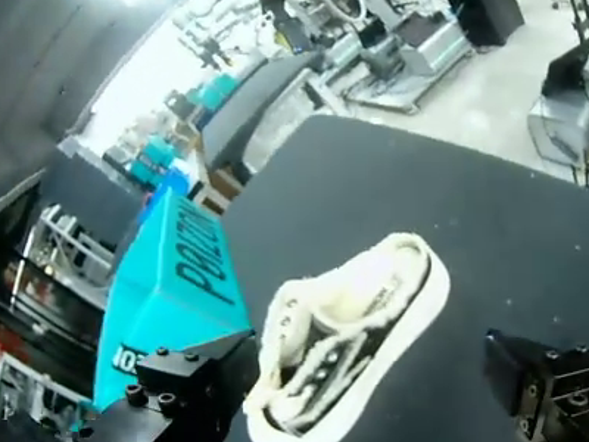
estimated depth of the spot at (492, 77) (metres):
1.4
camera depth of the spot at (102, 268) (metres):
3.2
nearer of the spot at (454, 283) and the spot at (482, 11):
spot at (454, 283)
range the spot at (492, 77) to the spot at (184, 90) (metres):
4.5
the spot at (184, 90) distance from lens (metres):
4.6
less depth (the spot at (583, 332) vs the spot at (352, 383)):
spot at (583, 332)
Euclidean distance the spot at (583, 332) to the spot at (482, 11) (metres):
2.1
